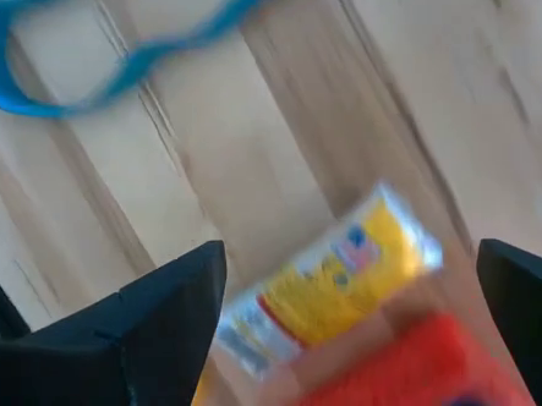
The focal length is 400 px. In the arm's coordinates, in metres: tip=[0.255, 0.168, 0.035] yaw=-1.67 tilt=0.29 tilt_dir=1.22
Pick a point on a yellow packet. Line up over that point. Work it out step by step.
Yellow packet: at (378, 251)
Going straight down, the gripper lands at: (373, 223)
Gap right in the image ≈ 0.002 m
Gap up in the image ≈ -0.009 m
Image right, in the arm's axes = (cos(yaw), sin(yaw)) = (cos(-1.67), sin(-1.67)) = (-0.099, -0.995)
Image up, in the arm's axes = (-sin(yaw), cos(yaw)) = (0.995, -0.099)
Move = gap right × image right + gap up × image up = 0.002 × (-0.099, -0.995) + (-0.009) × (0.995, -0.099) = (-0.009, -0.001) m
New position = tip + move = (0.255, 0.168) + (-0.009, -0.001) = (0.246, 0.167) m
Distance to move = √((-0.009)² + (-0.001)²) = 0.009 m
Lined up to begin with (within 0.02 m)? 0.009 < 0.02, so yes
